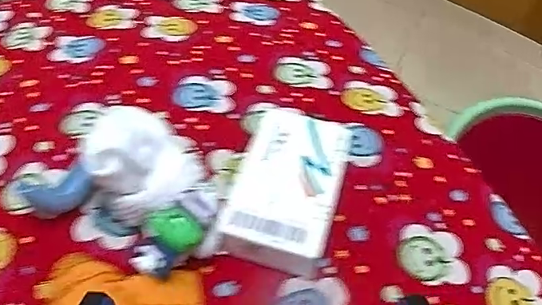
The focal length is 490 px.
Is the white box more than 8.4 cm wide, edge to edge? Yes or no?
No

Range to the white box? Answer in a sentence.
I'd say 23.0 cm.

